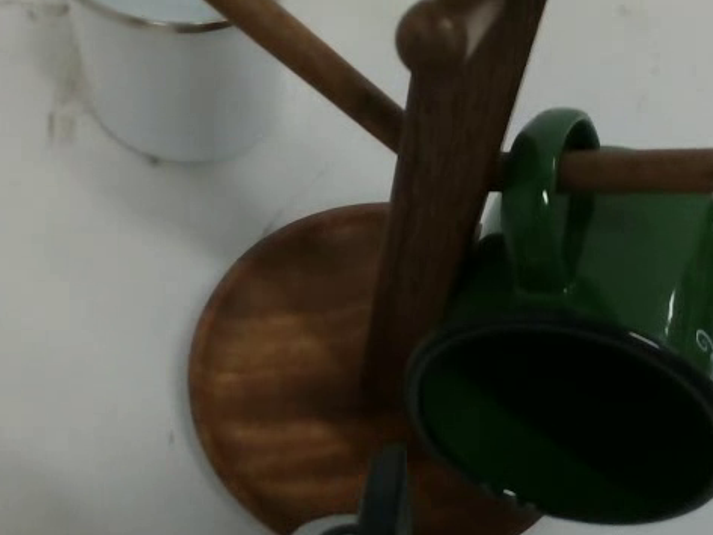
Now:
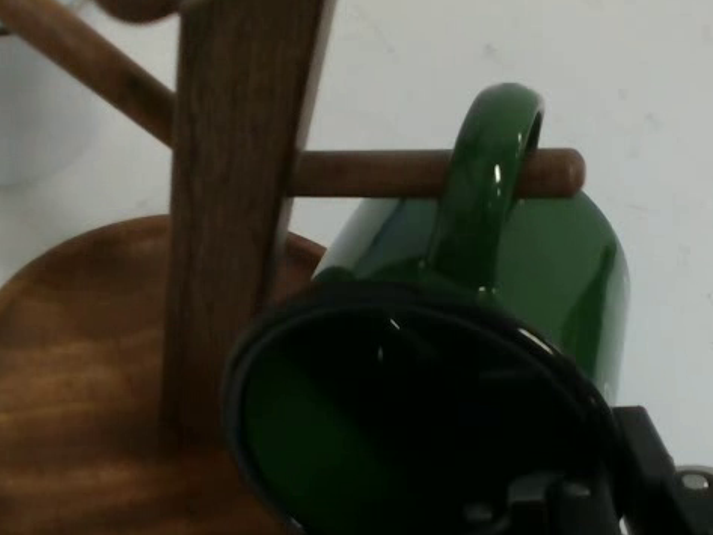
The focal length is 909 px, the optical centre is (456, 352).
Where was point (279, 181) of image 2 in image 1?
[485, 180]
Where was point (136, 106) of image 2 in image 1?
[369, 117]
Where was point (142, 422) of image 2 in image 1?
[344, 386]
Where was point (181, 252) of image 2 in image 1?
[395, 238]
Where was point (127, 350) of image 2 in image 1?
[331, 323]
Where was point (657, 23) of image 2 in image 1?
out of view
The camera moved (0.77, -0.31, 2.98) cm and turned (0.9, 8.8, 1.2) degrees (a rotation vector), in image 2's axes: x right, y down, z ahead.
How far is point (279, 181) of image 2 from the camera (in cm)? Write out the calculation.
In image 1: (485, 180)
Lens distortion: small
Corrected for the turn = (485, 180) rotated by (-0.9, -8.8, -1.2) degrees = (341, 194)
Shift in x = 341 - 279 = 62 px
Pixels from centre = 341 - 456 = -115 px
Depth = (focal length * move right - pixels from centre * move ahead) / shift = (909 * 0.77 - (-115) * 2.98) / 62 = (699.93 - (-342.7)) / 62 = 1042.63 / 62 = 16.8 cm
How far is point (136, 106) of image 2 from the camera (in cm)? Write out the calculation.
In image 1: (369, 117)
Lens distortion: small
Corrected for the turn = (369, 117) rotated by (-0.9, -8.8, -1.2) degrees = (221, 129)
Shift in x = 221 - 136 = 85 px
Pixels from centre = 221 - 456 = -235 px
Depth = (focal length * move right - pixels from centre * move ahead) / shift = (909 * 0.77 - (-235) * 2.98) / 85 = (699.93 - (-700.3)) / 85 = 1400.23 / 85 = 16.5 cm
